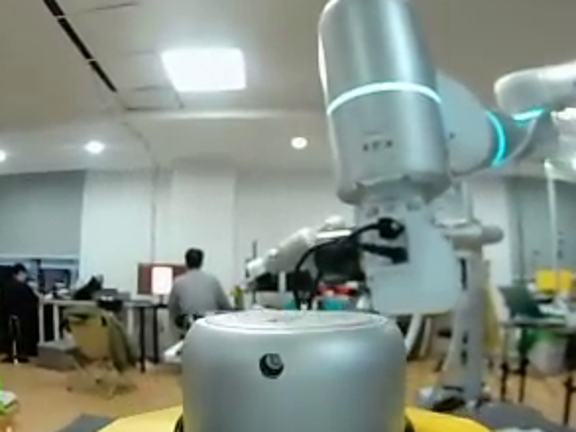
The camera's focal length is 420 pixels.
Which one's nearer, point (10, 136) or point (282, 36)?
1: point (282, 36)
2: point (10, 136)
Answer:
1
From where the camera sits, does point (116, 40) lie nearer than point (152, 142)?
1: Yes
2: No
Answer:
1
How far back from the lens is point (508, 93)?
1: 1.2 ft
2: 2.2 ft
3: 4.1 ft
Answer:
2
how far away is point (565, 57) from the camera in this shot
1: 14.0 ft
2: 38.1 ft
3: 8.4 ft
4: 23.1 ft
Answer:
3
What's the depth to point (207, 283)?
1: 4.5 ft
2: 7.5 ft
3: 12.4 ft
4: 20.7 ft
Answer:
3
